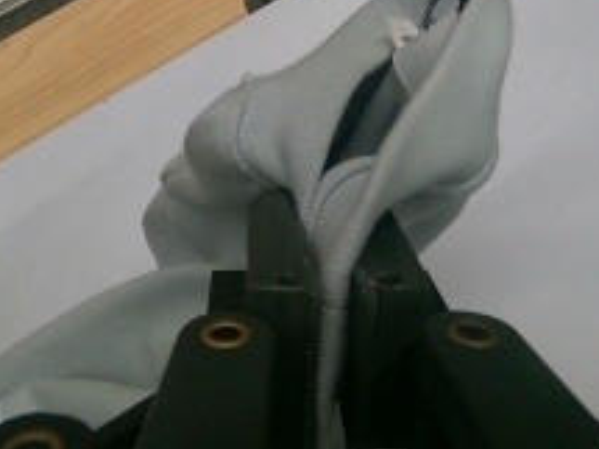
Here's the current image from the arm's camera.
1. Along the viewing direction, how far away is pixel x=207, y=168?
That's 5.2 in.
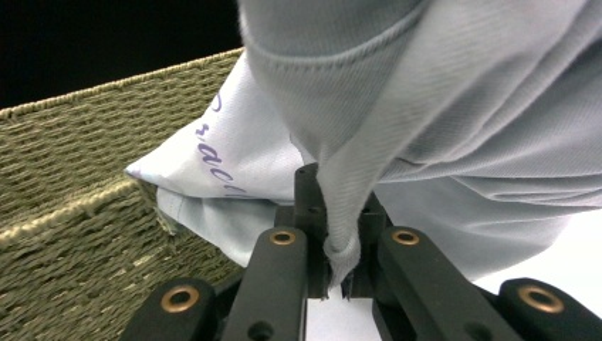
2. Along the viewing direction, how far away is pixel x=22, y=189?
That's 13.5 in.
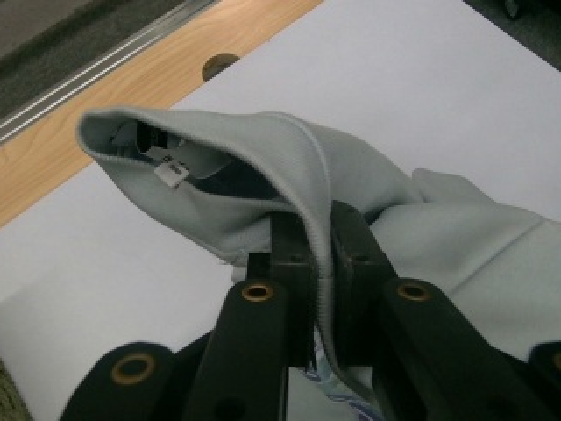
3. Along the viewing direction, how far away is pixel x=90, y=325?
That's 12.3 in.
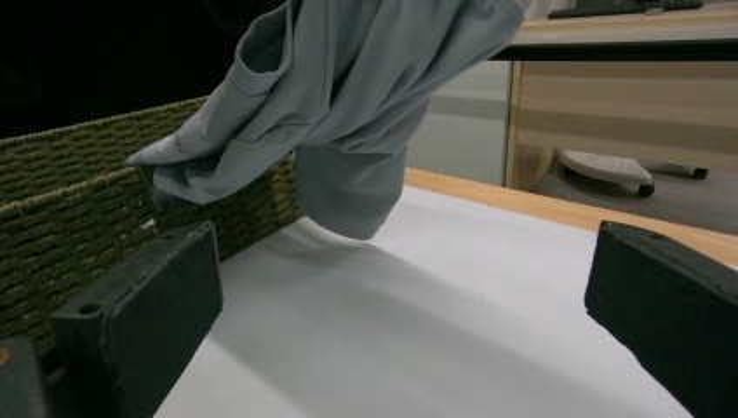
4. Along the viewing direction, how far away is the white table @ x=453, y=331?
That's 10.9 in.
